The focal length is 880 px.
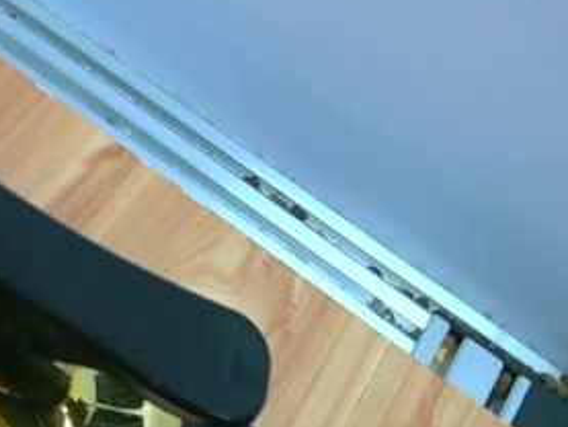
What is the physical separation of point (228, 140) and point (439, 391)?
166 millimetres

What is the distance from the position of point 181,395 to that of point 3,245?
2.1cm

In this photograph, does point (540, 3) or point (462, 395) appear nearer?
point (540, 3)

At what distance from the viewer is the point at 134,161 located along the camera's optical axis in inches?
16.01

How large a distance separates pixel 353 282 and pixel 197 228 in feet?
0.291

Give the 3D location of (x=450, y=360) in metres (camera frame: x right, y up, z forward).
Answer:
(0.075, -0.070, 0.449)

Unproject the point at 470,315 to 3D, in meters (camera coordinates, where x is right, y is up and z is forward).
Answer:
(0.088, -0.050, 0.469)

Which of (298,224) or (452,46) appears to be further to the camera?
(298,224)

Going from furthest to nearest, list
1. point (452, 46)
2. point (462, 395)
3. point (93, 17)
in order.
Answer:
point (93, 17) > point (462, 395) > point (452, 46)

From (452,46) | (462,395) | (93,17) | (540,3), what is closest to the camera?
(540,3)

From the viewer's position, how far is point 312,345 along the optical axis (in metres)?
0.399

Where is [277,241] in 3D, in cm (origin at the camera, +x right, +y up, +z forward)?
(-0.5, -1.3, 44.2)

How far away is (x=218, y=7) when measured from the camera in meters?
0.425

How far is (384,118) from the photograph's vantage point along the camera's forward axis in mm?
430

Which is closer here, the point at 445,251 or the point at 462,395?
the point at 462,395

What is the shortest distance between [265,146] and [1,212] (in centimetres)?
40.9

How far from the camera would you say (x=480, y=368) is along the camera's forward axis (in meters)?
0.449

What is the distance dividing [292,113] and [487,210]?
3.96 inches

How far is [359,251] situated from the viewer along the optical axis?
1.540ft

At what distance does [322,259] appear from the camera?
449 mm

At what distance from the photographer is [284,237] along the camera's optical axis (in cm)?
44.3

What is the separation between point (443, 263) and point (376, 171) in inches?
2.44

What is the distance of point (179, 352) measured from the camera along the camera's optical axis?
0.081 metres
